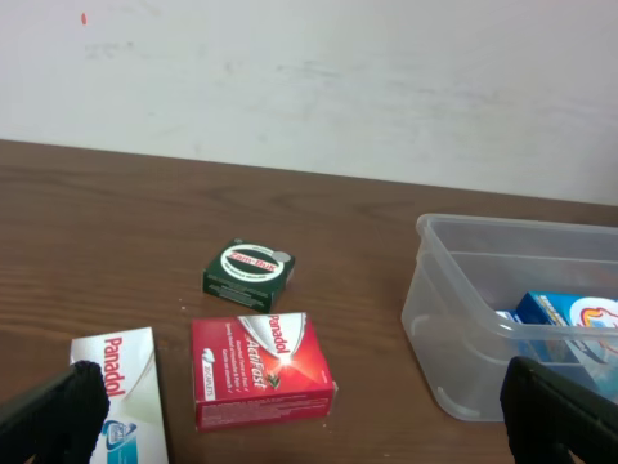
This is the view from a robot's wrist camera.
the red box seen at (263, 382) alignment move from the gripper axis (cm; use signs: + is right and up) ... -1.9, -12.6
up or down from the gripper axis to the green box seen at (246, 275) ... down
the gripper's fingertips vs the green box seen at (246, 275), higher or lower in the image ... lower
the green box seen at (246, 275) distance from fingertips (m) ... 0.266
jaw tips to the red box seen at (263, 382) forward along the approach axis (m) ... 0.123
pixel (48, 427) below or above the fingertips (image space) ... below
